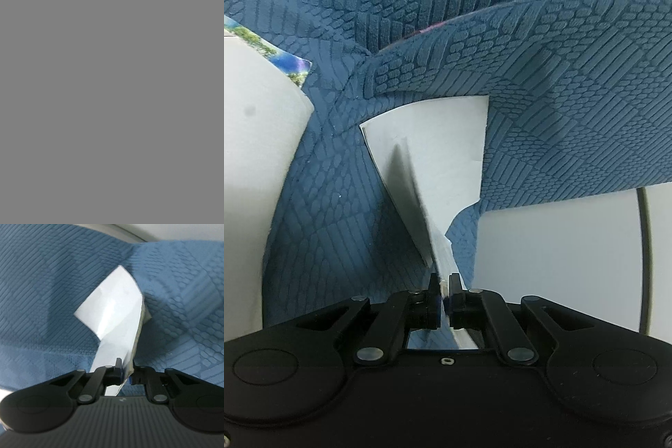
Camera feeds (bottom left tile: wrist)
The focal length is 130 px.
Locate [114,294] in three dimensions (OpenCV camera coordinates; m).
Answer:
(0.005, -0.104, 0.309)

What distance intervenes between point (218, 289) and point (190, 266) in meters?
0.061

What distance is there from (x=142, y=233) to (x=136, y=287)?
8.83 inches

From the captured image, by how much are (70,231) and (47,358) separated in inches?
15.49

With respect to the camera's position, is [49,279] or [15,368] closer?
[49,279]

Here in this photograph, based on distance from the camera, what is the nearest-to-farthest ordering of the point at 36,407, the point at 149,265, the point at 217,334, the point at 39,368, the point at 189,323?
the point at 36,407 < the point at 217,334 < the point at 189,323 < the point at 149,265 < the point at 39,368

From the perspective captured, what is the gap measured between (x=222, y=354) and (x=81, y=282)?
0.321m

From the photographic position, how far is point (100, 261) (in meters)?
0.271

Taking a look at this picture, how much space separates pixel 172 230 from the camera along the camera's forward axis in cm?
21.8

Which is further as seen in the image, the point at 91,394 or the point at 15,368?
the point at 15,368

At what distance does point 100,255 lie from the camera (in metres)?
0.261

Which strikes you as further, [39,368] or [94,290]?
[39,368]

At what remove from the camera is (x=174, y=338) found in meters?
0.175

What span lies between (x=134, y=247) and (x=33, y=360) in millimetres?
475

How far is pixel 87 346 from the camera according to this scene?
0.374m

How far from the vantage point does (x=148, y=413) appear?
0.045 meters

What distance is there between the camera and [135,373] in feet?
0.311

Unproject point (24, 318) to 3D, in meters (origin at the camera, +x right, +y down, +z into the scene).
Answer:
(-0.230, -0.041, 0.275)

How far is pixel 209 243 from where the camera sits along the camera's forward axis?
10.7 centimetres

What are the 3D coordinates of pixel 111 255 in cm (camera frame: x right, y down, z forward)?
(-0.5, -19.8, 26.8)

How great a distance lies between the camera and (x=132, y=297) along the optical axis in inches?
10.30

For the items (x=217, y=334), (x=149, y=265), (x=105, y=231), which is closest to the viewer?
(x=217, y=334)

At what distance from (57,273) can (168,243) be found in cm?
25.0
